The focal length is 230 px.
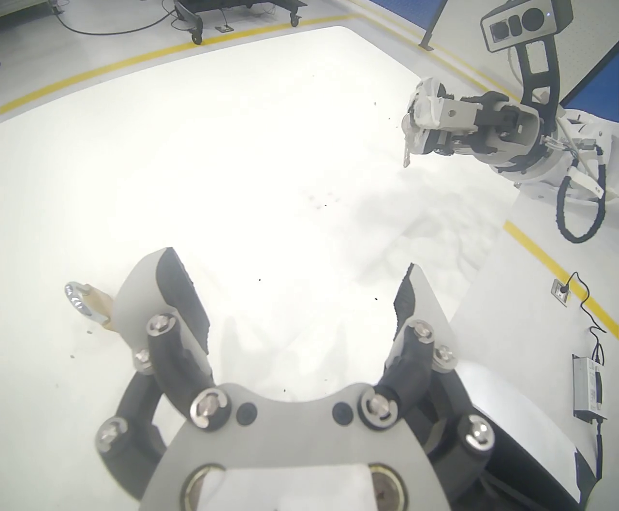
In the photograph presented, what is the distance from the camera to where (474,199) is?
389 millimetres

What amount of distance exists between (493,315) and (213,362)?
133.5 cm

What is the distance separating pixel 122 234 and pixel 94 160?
0.125 metres

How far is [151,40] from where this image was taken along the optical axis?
1665mm

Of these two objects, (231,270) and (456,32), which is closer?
(231,270)

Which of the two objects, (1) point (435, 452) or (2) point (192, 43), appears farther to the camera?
(2) point (192, 43)

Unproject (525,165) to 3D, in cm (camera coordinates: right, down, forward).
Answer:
(21.9, -8.7, 21.0)

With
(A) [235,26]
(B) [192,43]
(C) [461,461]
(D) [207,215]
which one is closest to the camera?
(C) [461,461]

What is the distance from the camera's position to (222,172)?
30.3 cm

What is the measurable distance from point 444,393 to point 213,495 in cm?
7.4

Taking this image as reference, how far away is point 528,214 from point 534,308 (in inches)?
27.93

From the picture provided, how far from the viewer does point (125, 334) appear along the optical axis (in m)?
0.079

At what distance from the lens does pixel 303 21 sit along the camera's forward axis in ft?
7.180

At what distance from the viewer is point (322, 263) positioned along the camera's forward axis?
27.3 centimetres

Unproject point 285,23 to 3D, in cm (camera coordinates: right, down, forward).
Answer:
(-14.9, -227.3, 214.7)

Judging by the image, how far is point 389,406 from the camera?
0.060m

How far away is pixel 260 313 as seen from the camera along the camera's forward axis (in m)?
0.237
